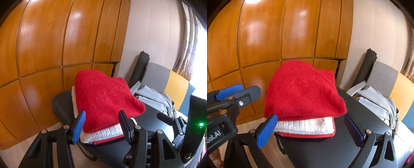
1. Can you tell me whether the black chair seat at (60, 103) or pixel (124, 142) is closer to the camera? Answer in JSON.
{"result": "pixel (124, 142)"}
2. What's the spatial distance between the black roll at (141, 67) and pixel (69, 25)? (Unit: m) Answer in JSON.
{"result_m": 1.066}
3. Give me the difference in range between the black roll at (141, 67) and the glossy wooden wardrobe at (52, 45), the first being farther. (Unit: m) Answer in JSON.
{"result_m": 0.653}
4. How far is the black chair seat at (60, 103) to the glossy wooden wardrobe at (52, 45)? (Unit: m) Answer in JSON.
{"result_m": 0.401}
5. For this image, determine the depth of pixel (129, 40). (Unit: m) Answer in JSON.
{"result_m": 1.146}
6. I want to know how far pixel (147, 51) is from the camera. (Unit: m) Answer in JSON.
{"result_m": 1.035}
